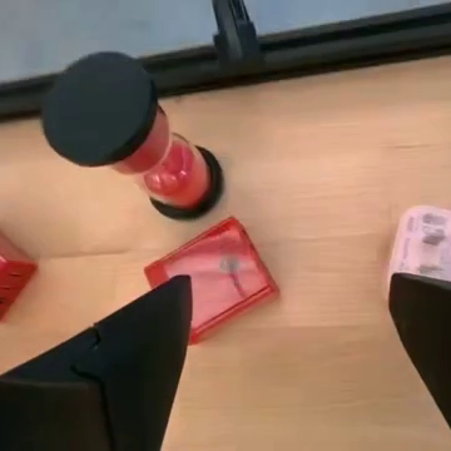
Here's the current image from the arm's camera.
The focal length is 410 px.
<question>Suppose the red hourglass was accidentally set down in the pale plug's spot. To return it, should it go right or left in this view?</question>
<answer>left</answer>
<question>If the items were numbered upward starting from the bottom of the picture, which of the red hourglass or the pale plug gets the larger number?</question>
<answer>the red hourglass</answer>
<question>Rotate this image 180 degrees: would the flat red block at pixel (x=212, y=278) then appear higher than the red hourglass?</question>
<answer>yes</answer>
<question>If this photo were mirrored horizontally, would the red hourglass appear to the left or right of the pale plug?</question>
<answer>right</answer>
